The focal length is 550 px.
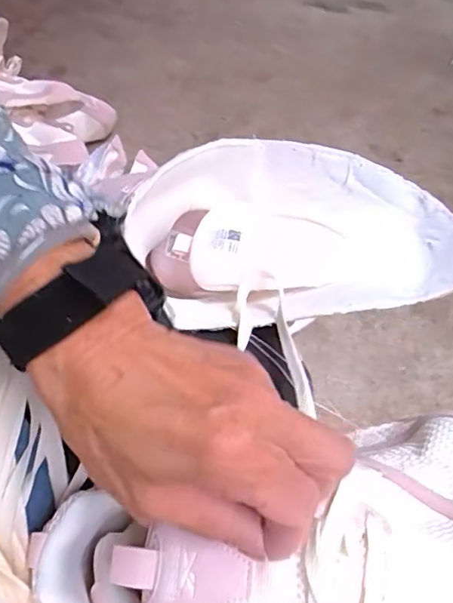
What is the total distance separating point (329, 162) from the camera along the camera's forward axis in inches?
15.23

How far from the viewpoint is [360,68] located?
1.15m

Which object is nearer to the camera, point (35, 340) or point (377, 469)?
point (35, 340)

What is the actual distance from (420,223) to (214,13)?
1157 millimetres

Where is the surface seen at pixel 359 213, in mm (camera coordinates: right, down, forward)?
(96, -63, 388)

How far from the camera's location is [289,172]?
1.304 ft

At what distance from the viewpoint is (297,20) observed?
1.30 metres

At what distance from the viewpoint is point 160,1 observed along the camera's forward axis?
129.1 cm

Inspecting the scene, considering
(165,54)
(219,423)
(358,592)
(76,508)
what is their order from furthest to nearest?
(165,54) > (76,508) > (358,592) > (219,423)

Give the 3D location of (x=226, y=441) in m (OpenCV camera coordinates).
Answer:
(0.000, 0.048, 0.192)

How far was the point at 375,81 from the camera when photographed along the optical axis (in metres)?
1.10

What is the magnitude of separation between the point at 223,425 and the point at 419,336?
624 mm

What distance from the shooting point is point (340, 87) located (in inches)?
42.04

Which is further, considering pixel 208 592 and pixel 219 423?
pixel 208 592

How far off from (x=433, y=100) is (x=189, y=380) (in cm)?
104.5

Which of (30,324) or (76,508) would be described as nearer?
(30,324)

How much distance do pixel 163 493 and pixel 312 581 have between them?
76 millimetres

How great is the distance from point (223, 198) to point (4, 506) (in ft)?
0.79

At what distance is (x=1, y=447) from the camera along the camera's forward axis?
0.27 meters

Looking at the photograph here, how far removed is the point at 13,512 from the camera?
0.27 meters

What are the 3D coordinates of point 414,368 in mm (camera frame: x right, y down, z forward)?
(252, 89, 728)

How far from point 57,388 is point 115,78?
1.17 metres

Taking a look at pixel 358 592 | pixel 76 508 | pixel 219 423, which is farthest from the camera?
pixel 76 508
